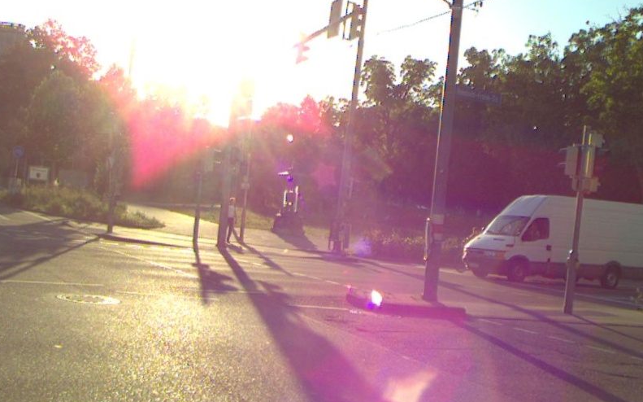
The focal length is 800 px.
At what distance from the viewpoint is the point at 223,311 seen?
34.4ft

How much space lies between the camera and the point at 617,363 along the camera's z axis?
1013cm

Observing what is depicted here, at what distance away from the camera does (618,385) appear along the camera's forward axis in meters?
8.55

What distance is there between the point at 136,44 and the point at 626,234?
133ft

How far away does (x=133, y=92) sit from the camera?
39455 millimetres

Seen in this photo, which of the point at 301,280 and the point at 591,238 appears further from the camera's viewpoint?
the point at 591,238

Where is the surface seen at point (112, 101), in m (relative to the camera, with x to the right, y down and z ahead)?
(-10.22, -4.65, 39.16)

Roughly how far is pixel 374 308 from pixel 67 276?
15.9ft

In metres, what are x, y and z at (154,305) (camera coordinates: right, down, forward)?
(-2.17, 1.30, 10.30)

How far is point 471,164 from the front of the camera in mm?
66543

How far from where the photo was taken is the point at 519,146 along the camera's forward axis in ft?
173

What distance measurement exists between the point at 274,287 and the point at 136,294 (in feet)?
12.0

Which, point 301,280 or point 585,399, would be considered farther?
point 301,280

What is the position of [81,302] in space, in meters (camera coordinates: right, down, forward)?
(-2.96, 1.20, 9.82)

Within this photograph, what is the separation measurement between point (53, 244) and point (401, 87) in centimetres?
6439

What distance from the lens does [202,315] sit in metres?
9.95

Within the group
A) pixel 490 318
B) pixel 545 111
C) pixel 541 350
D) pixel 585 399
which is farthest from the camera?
pixel 545 111

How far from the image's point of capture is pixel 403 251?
1302 inches

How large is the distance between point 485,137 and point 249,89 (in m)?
34.5

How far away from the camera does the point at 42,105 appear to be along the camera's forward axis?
167 feet

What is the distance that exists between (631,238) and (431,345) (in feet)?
62.5

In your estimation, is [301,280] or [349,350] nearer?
[349,350]

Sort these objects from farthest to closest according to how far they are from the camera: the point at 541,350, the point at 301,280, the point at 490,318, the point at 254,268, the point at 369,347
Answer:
1. the point at 254,268
2. the point at 301,280
3. the point at 490,318
4. the point at 541,350
5. the point at 369,347
